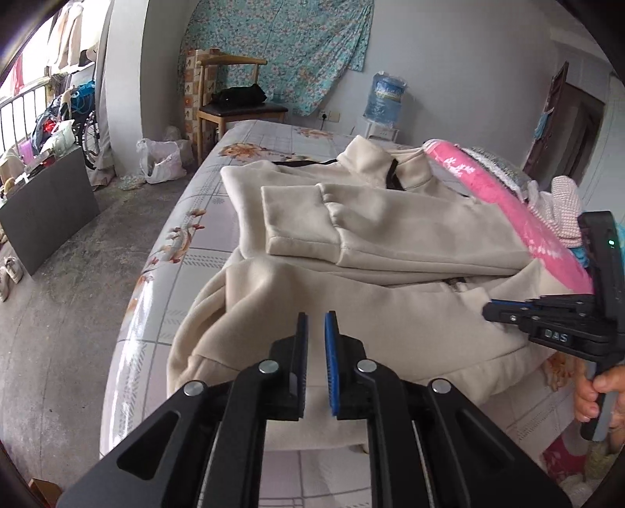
From point (245, 65), how far is point (174, 296) in centimetres? Just the number.

183.9

Now find how far point (241, 185) is from point (268, 180). Use centimetres. Just the number.

3.8

Point to the wooden chair, then give the depth in centimetres.

(238, 105), 100.9 centimeters

At which pixel can you see a rolled pink blanket, and how far away, in centimetres?

(504, 203), 44.3 centimeters

Locate a floral-printed sheet with one point.

(184, 242)

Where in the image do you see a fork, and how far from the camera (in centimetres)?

Not in frame.

